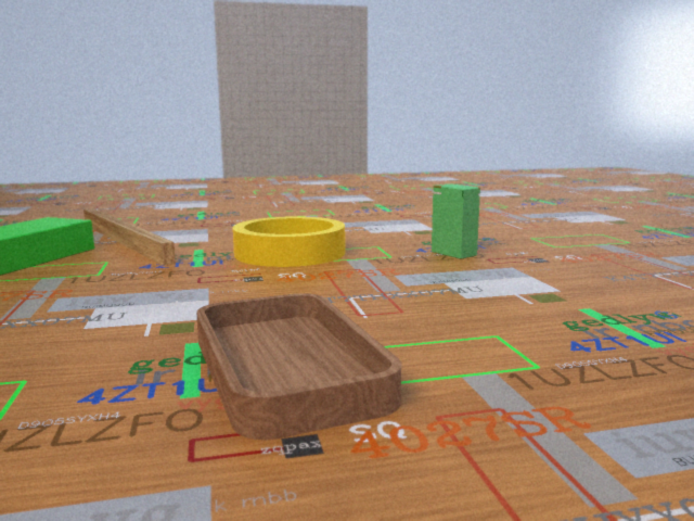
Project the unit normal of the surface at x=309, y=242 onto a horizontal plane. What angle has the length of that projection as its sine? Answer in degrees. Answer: 90
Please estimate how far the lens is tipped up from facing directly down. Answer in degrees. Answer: 76
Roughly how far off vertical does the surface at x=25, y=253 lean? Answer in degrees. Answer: 0
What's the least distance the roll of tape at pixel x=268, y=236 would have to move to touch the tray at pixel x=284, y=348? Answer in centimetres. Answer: 13
